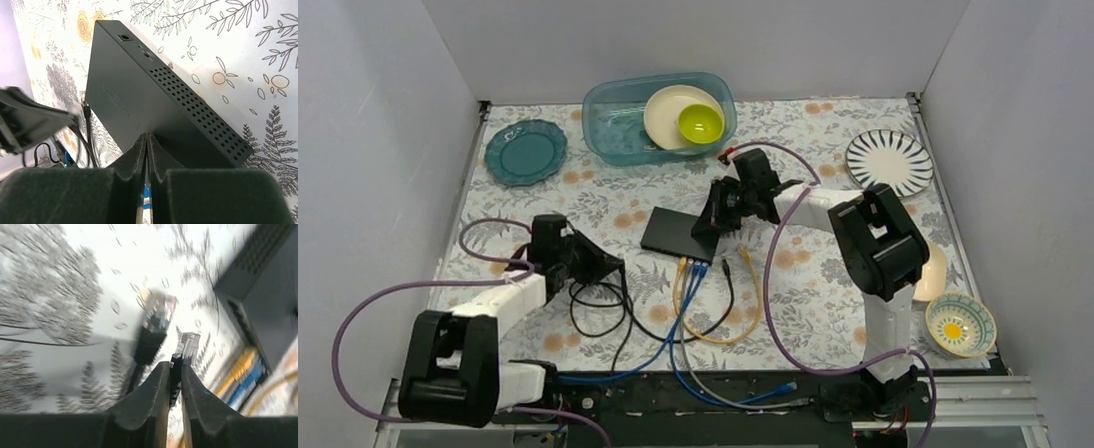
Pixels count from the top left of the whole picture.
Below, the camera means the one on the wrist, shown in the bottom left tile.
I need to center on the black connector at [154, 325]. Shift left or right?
Left
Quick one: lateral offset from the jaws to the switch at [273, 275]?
Right 6.8 centimetres
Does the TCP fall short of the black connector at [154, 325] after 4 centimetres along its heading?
Nope
